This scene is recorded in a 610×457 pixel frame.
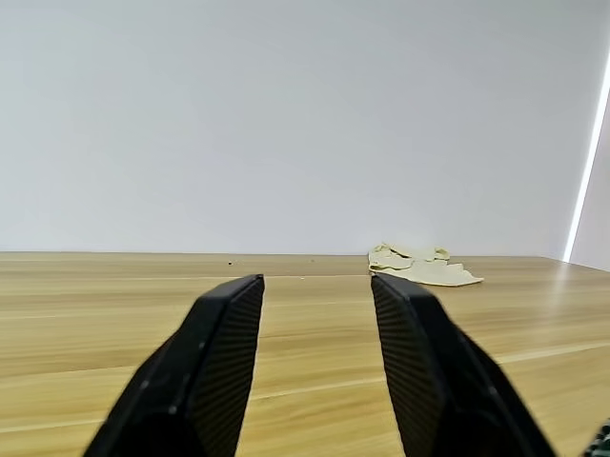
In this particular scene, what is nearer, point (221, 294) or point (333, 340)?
point (221, 294)

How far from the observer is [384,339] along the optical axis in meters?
0.084

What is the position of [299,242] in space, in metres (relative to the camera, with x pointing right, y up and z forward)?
(-0.023, 0.014, 0.666)

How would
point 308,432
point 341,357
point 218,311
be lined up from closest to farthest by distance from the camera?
point 218,311, point 308,432, point 341,357

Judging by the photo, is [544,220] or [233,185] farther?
[544,220]

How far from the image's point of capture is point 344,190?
66.2cm

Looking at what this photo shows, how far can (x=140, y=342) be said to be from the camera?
292 millimetres

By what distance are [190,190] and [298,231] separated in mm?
242

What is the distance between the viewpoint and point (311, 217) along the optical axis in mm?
659

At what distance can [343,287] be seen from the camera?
48.3cm

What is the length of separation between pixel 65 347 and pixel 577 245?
1136 millimetres

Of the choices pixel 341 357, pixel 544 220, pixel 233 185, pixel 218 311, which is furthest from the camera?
pixel 544 220

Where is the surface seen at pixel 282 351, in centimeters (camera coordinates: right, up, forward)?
(-2.7, -10.3, 28.7)

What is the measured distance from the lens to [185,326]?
0.212ft

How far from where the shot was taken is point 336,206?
26.22 inches

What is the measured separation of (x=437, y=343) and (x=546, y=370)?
0.334m

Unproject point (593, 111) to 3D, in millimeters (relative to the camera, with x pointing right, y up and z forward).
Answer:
(749, 362, 748)

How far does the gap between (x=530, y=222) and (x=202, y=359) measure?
0.972m

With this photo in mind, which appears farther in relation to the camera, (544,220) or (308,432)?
(544,220)

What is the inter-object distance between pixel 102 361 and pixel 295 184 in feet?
1.546

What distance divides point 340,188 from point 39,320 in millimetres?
548

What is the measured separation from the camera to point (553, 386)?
27.1cm

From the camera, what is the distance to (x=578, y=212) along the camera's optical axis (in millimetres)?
811
